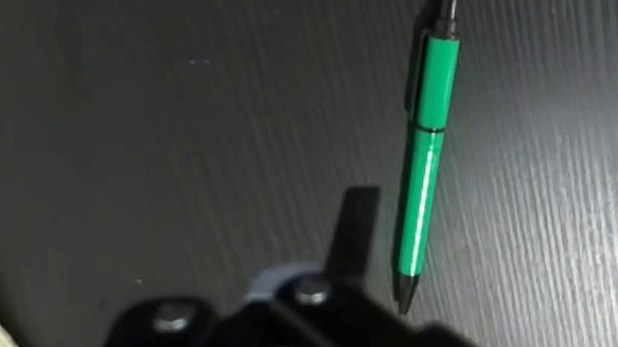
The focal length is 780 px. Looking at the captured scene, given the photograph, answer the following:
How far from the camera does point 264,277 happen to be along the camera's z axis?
338 millimetres

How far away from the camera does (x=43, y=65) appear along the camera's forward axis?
306 mm

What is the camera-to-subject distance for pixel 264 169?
0.317 m

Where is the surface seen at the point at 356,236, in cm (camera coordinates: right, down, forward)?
(0.8, 1.1, 13.5)

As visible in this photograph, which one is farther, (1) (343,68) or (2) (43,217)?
(2) (43,217)

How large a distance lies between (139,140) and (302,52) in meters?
0.072

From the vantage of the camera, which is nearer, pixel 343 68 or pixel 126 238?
pixel 343 68

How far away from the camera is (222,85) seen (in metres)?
0.304

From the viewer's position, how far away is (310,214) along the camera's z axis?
0.324 m

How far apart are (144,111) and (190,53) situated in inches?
1.17

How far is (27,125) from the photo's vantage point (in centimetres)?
31.6

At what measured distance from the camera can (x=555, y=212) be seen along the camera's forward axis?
0.317m

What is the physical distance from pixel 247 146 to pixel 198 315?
7.96 inches

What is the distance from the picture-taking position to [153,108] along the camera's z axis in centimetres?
30.9

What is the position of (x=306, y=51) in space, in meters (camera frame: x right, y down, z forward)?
(0.000, -0.046, 0.296)

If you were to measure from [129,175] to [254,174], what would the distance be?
0.048m

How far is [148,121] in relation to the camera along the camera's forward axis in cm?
31.2

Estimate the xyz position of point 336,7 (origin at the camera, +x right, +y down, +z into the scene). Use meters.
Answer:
(0.010, -0.062, 0.288)

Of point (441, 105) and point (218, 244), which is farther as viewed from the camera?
point (218, 244)

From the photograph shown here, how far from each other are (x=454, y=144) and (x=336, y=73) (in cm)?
5.5

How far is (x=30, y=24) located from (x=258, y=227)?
0.373ft
